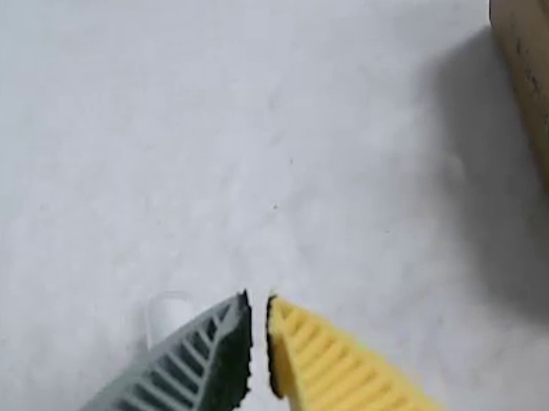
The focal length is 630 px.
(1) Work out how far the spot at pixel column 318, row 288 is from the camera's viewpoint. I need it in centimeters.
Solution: 20.3
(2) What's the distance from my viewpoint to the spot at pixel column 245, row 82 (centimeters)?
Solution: 26.7
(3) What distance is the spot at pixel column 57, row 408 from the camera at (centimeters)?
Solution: 19.4
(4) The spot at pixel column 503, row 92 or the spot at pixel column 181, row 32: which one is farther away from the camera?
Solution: spot at pixel column 181, row 32
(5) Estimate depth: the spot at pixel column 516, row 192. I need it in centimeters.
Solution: 21.1
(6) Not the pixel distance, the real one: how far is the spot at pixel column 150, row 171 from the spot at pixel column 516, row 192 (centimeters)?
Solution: 13.5
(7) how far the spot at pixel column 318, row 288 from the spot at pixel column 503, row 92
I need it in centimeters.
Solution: 10.9
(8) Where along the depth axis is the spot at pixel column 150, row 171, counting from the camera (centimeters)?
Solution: 24.6
